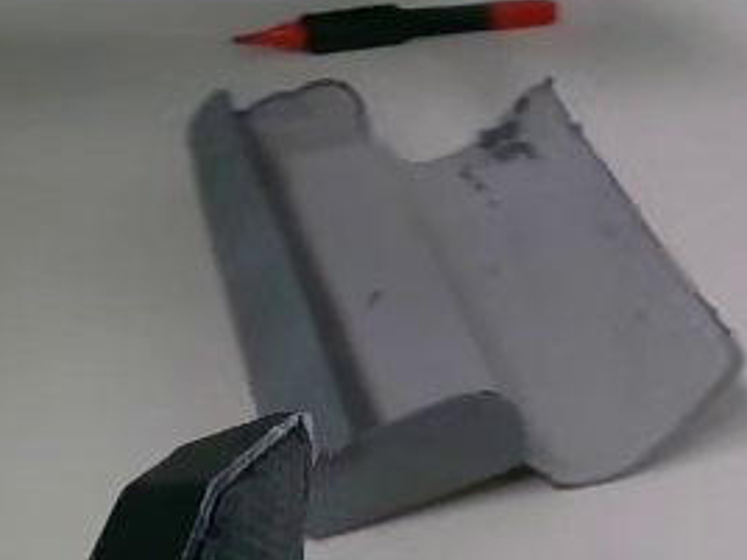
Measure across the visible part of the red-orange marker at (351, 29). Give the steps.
Actual size ≈ 13.6 cm
Endpoints: (235, 43), (556, 7)
Apparent size = √((556 − 235)² + (43 − 7)²) = 323 px
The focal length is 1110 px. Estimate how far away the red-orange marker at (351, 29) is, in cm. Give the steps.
Distance = focal length × actual size / apparent size = 1110 × 13.6 / 323 = 46.7 cm
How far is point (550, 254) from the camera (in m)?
0.33
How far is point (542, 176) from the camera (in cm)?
35.4
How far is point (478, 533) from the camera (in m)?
0.27
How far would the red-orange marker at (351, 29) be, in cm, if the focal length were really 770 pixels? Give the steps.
Distance = focal length × actual size / apparent size = 770 × 13.6 / 323 = 32.4 cm
